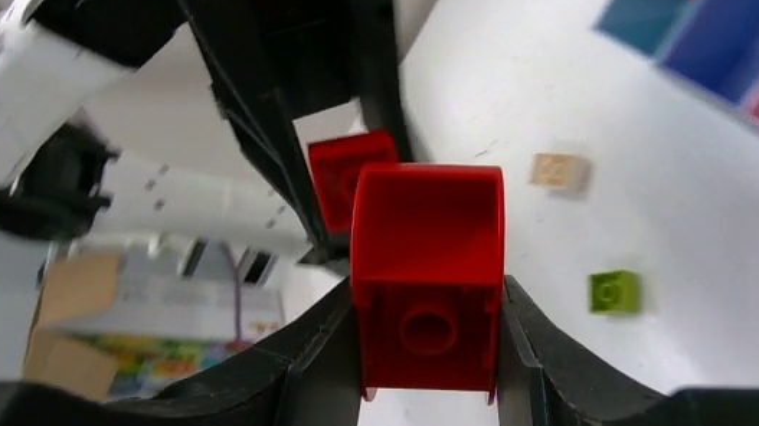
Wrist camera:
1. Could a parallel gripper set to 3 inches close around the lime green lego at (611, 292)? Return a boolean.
true
